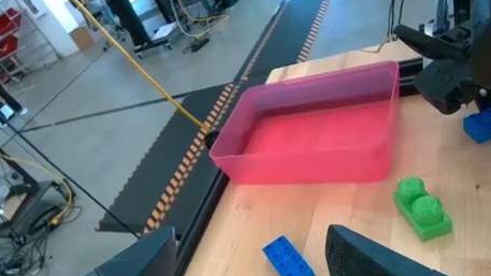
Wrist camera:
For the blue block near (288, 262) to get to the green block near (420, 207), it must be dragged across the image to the right.
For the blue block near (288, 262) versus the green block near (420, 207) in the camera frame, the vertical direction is down.
